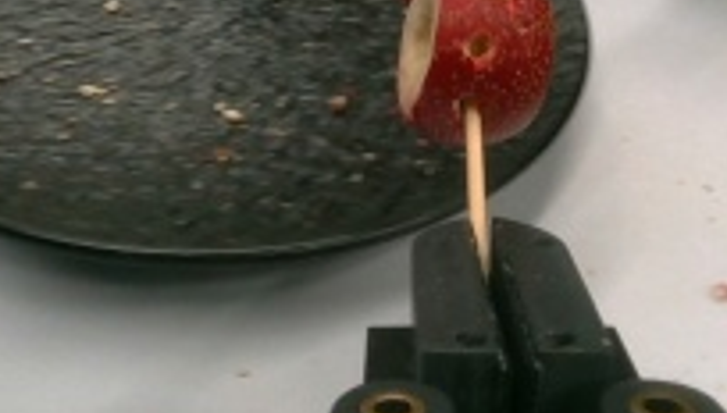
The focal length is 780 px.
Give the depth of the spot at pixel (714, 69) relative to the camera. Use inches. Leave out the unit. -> 10
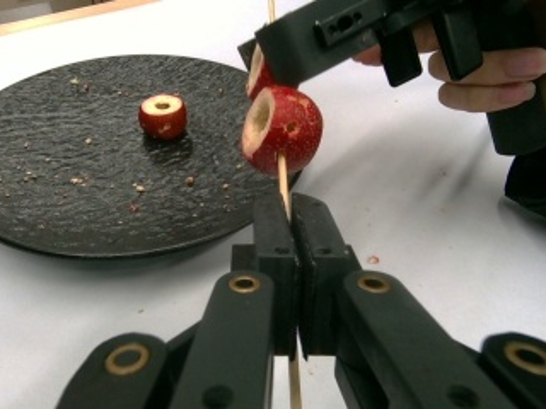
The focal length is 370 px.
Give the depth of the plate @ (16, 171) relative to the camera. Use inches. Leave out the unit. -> 8
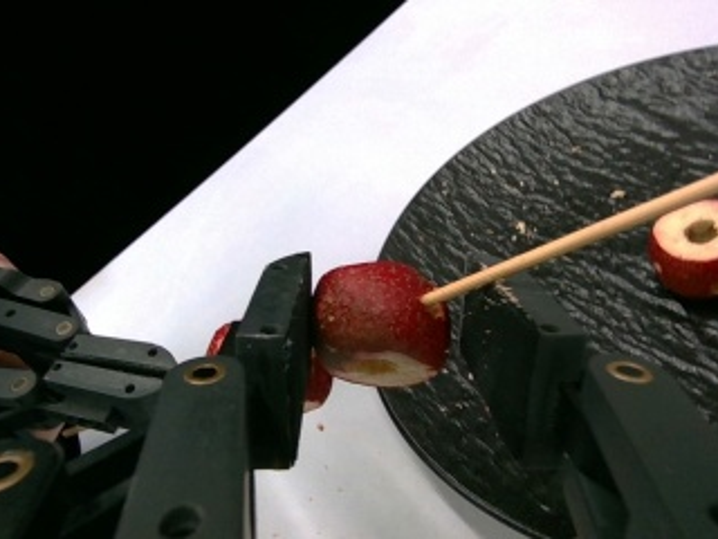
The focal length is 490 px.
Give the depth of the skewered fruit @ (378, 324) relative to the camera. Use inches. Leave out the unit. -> 4
